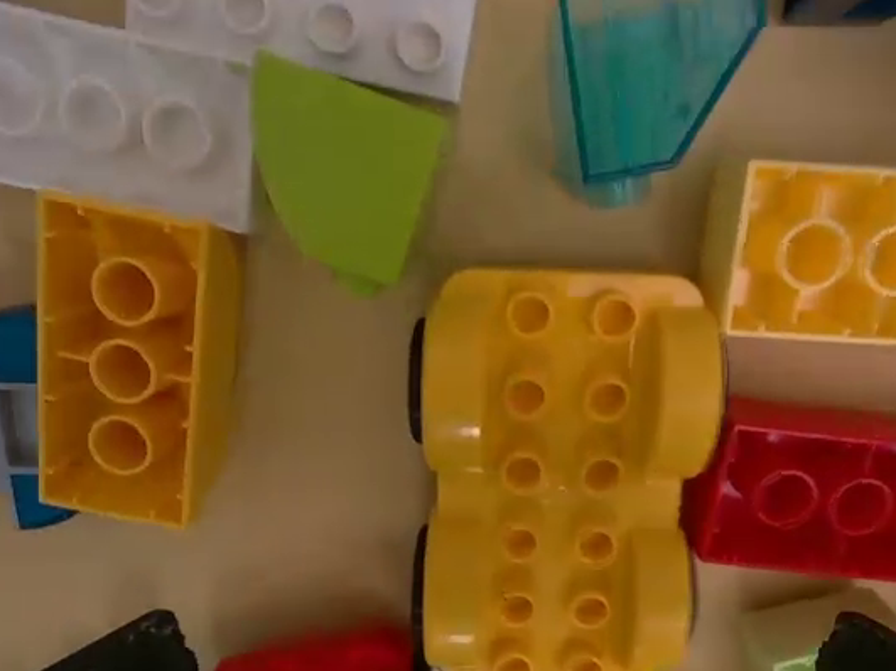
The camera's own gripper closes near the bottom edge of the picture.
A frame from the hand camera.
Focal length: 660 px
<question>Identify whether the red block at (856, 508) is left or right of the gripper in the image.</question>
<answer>right</answer>
